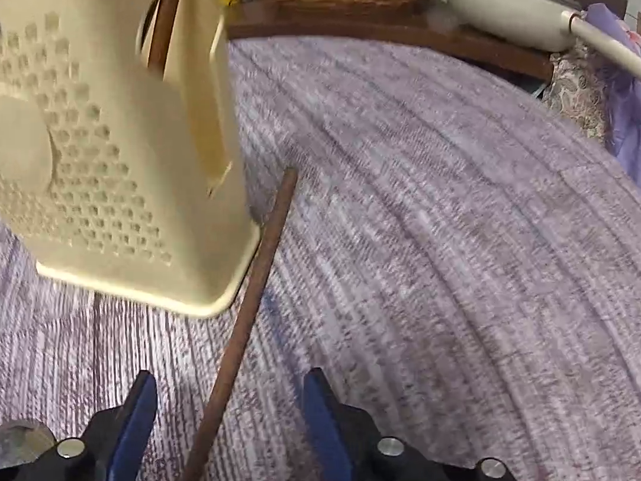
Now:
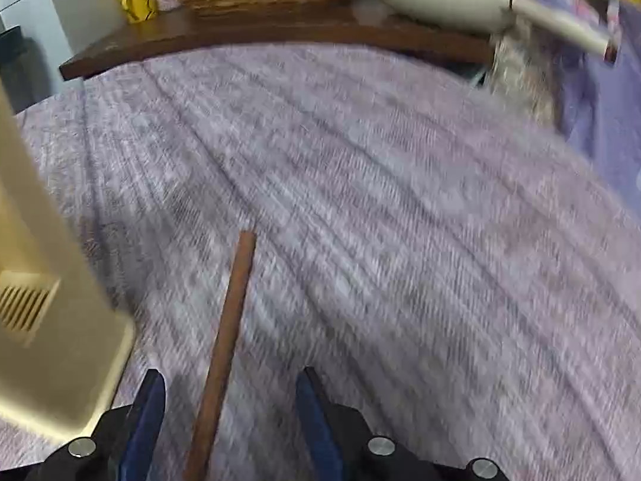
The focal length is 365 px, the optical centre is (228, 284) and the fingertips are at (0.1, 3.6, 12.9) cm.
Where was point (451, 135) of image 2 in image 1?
[505, 126]
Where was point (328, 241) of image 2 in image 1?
[412, 187]
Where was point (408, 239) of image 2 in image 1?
[472, 191]
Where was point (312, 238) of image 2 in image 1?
[399, 184]
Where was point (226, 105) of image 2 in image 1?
[319, 83]
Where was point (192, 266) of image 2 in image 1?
[305, 191]
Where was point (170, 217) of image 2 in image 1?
[282, 158]
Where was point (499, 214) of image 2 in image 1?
[542, 186]
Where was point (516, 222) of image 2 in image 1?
[555, 194]
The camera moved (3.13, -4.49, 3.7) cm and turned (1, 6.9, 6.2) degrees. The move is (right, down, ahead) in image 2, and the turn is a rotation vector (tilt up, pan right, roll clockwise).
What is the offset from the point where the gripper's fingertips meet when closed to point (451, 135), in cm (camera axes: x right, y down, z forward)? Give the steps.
In image 1: (505, 126)
Lens distortion: too large to triangulate
Depth ≈ 20.8 cm
Right of the camera ≈ 15.9 cm
Down from the camera ≈ -10.6 cm
From the fingertips = (right, down, depth) - fingertips = (15.9, -10.6, 20.8) - (0.1, 3.6, 12.9) = (15.8, -14.2, 7.9) cm
If I closed now, would that point be between the fingertips? no
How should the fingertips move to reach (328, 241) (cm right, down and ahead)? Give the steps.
In image 1: (412, 187)
Lens distortion: too large to triangulate
Depth ≈ 16.7 cm
Right of the camera = (x - centre x) · depth / focal length = (328 - 228) · 16.7 / 365 = 4.6 cm
Down from the camera = (y - centre y) · depth / focal length = (241 - 284) · 16.7 / 365 = -2.0 cm
From the fingertips = (right, down, depth) - fingertips = (4.6, -2.0, 16.7) - (0.1, 3.6, 12.9) = (4.5, -5.6, 3.8) cm
If I closed now, would that point be between the fingertips? no
